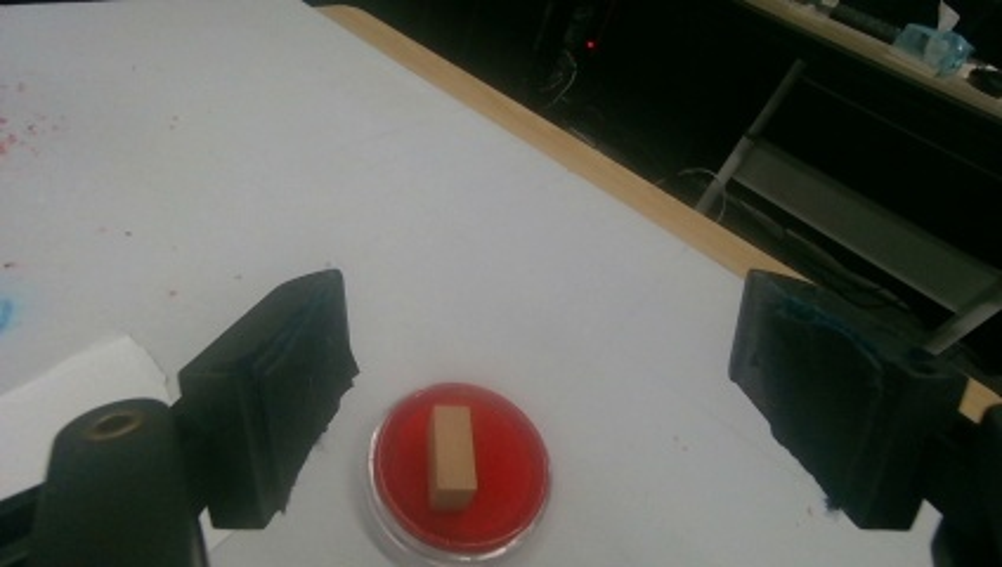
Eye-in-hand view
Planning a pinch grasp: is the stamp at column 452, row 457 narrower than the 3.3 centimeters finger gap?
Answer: Yes
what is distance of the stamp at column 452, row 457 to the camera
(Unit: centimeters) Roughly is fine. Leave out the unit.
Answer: 19
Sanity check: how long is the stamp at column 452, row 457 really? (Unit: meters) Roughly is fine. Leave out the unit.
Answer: 0.04
